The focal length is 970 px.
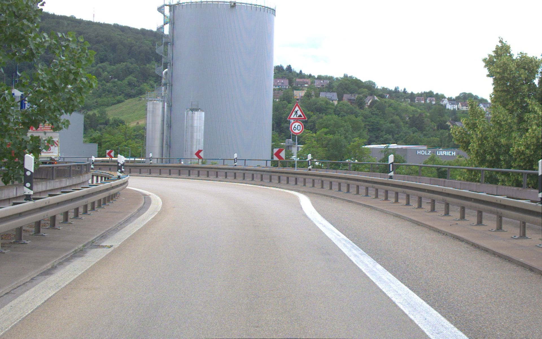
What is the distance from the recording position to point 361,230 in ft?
61.0

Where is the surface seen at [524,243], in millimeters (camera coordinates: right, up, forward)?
(4056, -1216, 15384)

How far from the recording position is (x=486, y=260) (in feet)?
44.8

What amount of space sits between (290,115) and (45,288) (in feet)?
100

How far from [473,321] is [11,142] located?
796 centimetres

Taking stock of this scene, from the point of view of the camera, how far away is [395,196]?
1083 inches

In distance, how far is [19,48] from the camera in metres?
16.0

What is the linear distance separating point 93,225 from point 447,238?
259 inches

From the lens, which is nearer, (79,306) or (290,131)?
(79,306)

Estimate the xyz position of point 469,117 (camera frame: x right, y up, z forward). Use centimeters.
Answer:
(690, 166, 3322)

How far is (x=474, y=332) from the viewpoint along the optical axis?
823 centimetres

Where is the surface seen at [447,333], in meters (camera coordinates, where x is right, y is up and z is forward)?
(1.52, -1.41, 8.25)

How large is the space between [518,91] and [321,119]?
11367 millimetres

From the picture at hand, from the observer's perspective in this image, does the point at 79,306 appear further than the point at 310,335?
Yes

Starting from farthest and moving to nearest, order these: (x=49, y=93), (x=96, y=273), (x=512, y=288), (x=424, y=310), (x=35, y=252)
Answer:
(x=49, y=93), (x=35, y=252), (x=96, y=273), (x=512, y=288), (x=424, y=310)

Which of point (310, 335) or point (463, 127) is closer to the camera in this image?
point (310, 335)

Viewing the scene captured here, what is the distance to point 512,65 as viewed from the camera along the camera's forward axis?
30.4m

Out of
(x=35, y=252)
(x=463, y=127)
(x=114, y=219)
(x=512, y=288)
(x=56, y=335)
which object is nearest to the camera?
(x=56, y=335)

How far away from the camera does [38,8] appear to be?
15468 millimetres

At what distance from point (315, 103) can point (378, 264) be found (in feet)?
91.9

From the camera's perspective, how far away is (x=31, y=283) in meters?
10.6

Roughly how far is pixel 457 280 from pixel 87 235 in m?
7.24

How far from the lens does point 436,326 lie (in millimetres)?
8520
